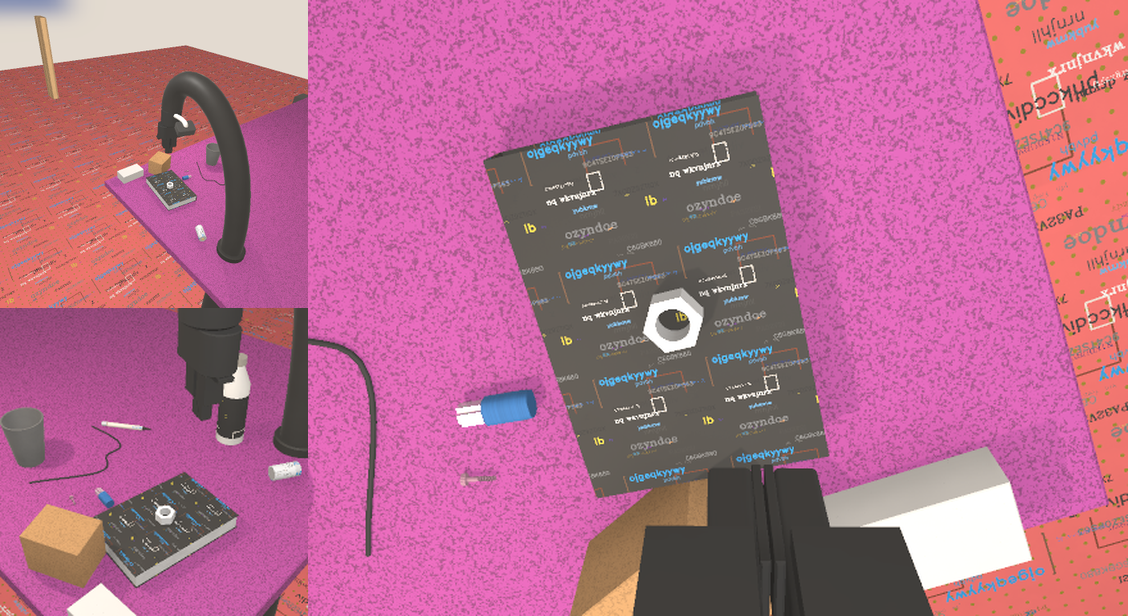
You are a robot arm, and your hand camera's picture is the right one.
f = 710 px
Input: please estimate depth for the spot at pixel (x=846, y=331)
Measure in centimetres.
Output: 37.9
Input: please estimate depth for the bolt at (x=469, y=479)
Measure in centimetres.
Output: 40.8
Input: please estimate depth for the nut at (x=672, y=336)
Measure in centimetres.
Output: 34.4
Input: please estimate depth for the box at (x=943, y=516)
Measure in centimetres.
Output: 37.8
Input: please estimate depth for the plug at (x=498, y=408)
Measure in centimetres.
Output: 38.0
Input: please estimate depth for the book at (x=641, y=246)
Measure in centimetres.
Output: 33.6
